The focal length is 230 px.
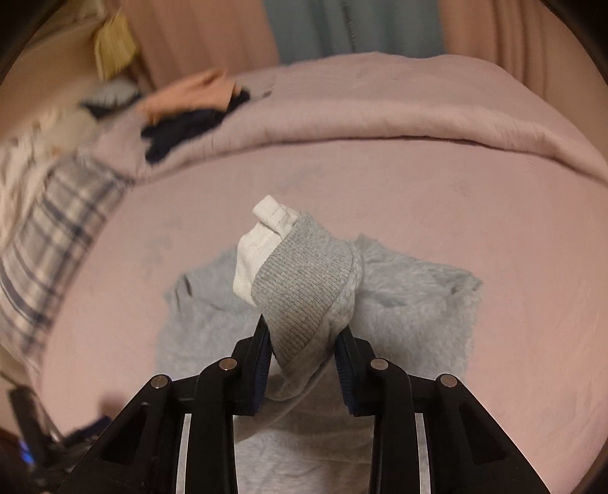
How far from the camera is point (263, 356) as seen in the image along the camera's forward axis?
3.28 inches

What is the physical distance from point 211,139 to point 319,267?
537mm

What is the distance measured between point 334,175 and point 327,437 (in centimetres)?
35.2

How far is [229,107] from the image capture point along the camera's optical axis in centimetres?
48.1

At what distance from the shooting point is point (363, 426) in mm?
148

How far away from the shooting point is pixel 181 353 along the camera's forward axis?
235 millimetres

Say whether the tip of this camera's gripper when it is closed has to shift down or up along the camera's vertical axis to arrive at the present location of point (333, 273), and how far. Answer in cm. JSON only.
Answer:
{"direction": "up", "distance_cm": 3.1}

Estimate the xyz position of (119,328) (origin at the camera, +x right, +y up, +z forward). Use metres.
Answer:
(-0.306, -0.110, 0.289)

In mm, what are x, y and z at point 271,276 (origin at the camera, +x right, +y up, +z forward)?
(-14, -6, 103)

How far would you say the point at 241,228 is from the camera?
1.114ft

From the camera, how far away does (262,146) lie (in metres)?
0.484

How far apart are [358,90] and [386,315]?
0.528 metres

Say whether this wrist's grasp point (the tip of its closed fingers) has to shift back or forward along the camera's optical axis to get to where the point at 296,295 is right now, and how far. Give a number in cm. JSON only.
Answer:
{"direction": "back", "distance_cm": 2.9}

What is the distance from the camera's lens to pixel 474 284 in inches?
7.08

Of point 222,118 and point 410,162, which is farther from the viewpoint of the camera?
point 222,118

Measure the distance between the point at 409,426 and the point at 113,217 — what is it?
81.2 centimetres

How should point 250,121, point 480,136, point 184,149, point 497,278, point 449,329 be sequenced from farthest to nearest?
point 184,149, point 250,121, point 480,136, point 497,278, point 449,329

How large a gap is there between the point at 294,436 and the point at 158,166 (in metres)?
0.707

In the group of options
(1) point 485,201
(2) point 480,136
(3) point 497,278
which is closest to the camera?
(3) point 497,278

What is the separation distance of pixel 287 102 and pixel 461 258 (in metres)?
0.463

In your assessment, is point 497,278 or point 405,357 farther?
point 497,278

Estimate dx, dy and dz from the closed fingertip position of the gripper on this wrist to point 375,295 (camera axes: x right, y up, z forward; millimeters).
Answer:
(67, 4, 86)

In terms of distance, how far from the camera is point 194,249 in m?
0.340

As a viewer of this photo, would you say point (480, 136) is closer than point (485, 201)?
No

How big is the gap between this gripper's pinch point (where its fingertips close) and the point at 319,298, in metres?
0.035

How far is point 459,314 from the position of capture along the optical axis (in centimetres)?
17.0

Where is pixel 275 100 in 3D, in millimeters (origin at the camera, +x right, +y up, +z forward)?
(-70, 399, 478)
